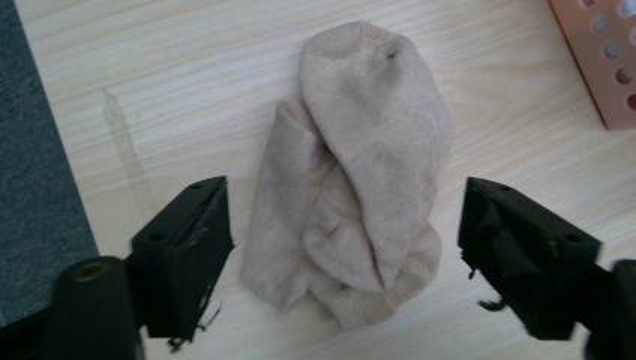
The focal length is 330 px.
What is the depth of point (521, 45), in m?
0.19
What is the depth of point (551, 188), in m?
0.19
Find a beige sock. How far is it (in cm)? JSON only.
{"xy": [360, 180], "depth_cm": 16.8}
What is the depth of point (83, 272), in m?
0.07
